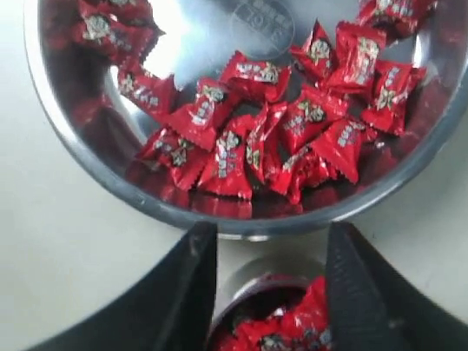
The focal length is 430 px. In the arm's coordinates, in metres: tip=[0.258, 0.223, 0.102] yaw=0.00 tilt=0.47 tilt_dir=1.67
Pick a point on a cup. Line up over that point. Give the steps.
Cup: at (253, 296)
Spot straight below the gripper: (280, 225)
Error right in the picture ≈ -0.008 m
Error up in the picture ≈ -0.022 m
Picture right, in the arm's axes = (cos(yaw), sin(yaw)) = (cos(0.00), sin(0.00)) = (1.000, 0.000)
Picture up, in the arm's axes = (-sin(yaw), cos(yaw)) = (0.000, 1.000)
Move = error right · picture right + error up · picture up = -0.008 · (1.000, 0.000) + (-0.022) · (0.000, 1.000) = (-0.008, -0.022) m
Target = tip + move = (0.258, 0.223) + (-0.008, -0.022) = (0.250, 0.201) m
Distance to move = √((-0.008)² + (-0.022)²) = 0.023 m
Lined up before moving (within 0.02 m)? 0.023 ≥ 0.02, so no
